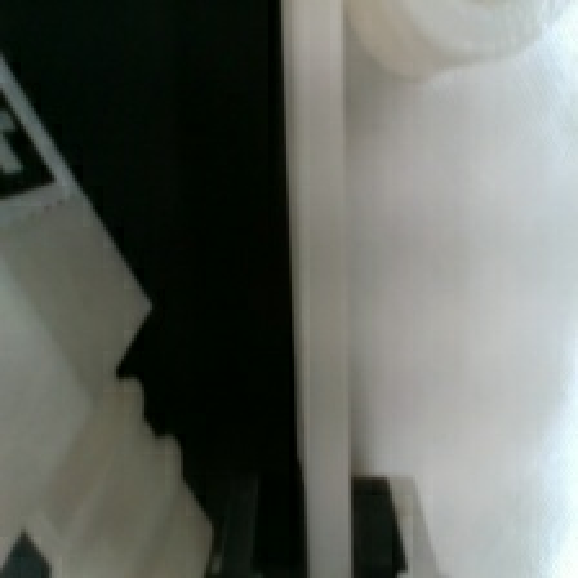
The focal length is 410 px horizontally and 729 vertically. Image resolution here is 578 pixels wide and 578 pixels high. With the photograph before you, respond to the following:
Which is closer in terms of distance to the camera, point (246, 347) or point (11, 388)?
point (11, 388)

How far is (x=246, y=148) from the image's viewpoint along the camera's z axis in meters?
0.084

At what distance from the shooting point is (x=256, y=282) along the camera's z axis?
3.50 inches

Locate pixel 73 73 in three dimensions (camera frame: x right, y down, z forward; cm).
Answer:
(-4.3, -2.3, 8.0)

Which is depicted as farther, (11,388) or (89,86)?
(89,86)

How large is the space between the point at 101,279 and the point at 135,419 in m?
0.017

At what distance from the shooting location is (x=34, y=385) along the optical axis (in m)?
0.062

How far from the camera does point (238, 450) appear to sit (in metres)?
0.093

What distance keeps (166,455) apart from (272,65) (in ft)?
0.166

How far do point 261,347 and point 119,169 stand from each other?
36mm

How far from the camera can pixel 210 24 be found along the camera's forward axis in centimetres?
8.1

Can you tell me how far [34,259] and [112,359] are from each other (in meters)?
0.015

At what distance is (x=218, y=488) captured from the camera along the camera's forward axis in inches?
3.70

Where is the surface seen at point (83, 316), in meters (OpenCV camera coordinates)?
(-0.037, 0.003, 0.071)

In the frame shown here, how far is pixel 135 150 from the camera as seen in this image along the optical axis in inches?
3.27

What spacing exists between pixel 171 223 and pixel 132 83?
0.017m

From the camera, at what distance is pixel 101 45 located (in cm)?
8.0

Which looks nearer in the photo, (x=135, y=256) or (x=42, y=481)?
(x=42, y=481)

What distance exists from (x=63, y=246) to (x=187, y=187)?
0.077 feet

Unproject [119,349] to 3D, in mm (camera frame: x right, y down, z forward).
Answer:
(-32, 7, 76)

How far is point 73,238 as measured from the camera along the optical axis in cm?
7.7
